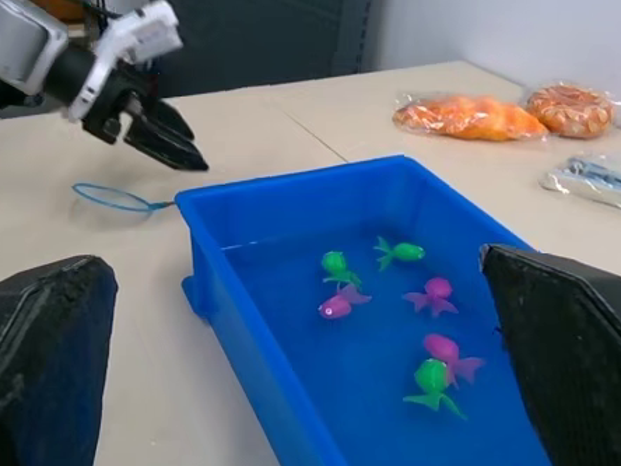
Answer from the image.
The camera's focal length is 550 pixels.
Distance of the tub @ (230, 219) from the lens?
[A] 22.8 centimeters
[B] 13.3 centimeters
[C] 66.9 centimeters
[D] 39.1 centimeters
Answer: D
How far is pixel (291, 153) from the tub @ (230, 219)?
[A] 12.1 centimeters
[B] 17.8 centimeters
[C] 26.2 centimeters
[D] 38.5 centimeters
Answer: C
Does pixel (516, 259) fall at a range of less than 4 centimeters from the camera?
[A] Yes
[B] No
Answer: B
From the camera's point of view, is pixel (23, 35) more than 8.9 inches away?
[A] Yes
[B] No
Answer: A
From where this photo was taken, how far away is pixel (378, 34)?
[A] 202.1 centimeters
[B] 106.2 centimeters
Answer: B
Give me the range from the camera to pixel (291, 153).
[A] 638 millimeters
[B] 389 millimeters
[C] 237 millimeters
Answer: A
